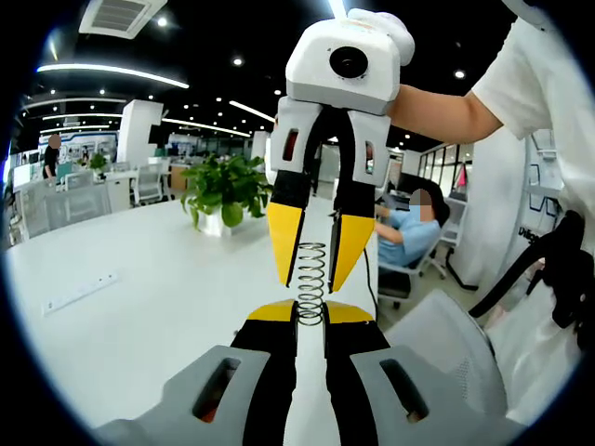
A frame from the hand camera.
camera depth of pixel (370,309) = 40.9 centimetres.
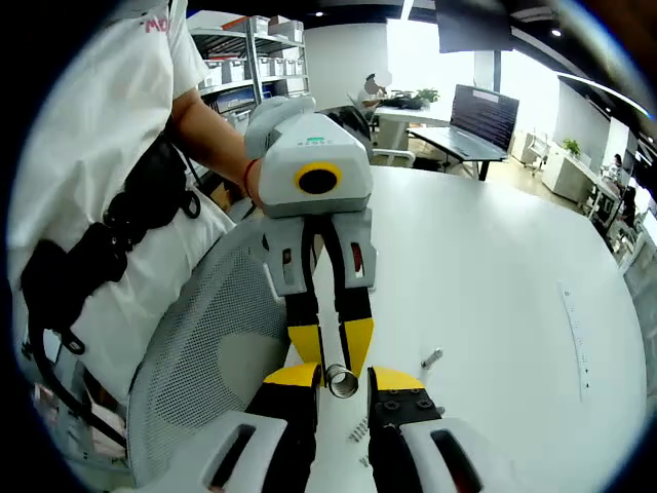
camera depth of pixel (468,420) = 20.2 centimetres.
